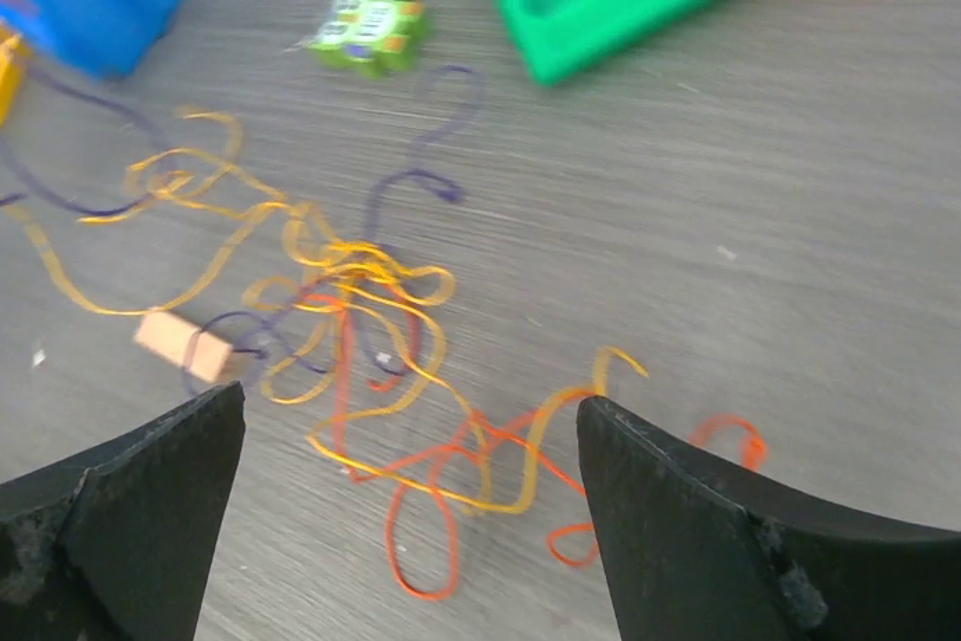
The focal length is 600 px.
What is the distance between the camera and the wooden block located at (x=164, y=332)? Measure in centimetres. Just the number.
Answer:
36.9
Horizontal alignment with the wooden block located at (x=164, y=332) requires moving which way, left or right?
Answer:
left
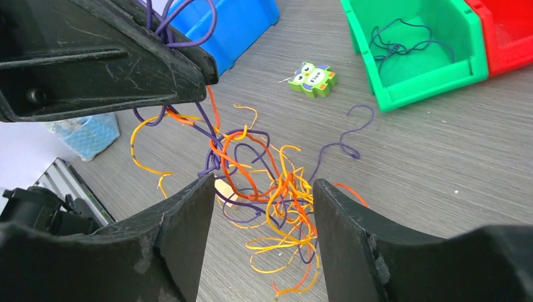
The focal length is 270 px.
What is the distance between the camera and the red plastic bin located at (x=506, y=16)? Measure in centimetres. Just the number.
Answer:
36.5
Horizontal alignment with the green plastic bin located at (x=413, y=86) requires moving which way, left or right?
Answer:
right
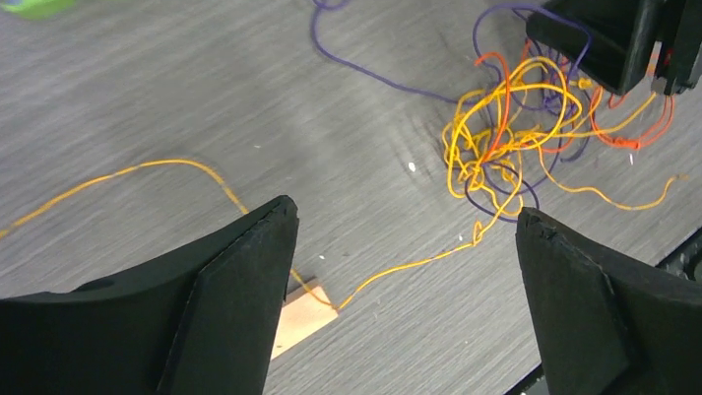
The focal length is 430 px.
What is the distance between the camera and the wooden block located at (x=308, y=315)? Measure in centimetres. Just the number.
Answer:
25.3
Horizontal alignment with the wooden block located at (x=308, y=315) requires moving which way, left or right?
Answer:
left
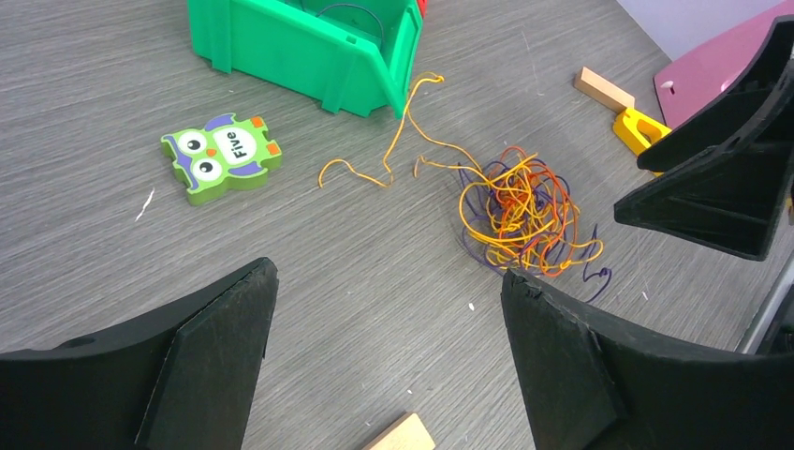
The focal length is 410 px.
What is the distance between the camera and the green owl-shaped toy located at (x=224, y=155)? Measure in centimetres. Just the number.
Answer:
27.7
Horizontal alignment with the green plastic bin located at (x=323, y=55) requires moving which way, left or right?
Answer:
left
